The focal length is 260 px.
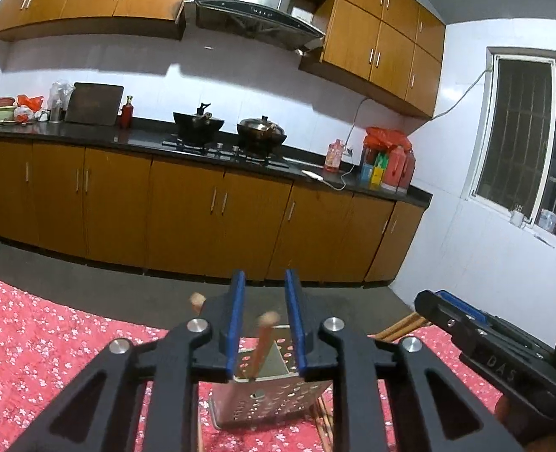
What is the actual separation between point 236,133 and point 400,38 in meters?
1.488

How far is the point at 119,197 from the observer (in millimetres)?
1155

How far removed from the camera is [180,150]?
1.218 m

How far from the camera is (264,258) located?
157.0cm

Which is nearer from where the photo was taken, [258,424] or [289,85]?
[258,424]

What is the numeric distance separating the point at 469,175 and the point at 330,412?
1884 mm

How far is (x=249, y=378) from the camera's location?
0.652ft

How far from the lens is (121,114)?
140.7 cm

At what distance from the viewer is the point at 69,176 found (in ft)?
3.322

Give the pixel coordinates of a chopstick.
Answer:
(263, 343)

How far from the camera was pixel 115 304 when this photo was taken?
109.5 centimetres

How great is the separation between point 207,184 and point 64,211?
0.859 metres

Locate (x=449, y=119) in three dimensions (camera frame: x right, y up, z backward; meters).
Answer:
(1.398, 0.832, -1.614)

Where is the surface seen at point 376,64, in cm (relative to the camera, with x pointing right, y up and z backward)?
(71.2, 112.4, -145.9)

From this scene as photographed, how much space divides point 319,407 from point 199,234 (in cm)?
119.4

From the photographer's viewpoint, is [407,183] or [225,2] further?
[407,183]

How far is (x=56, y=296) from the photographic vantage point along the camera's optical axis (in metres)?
0.931
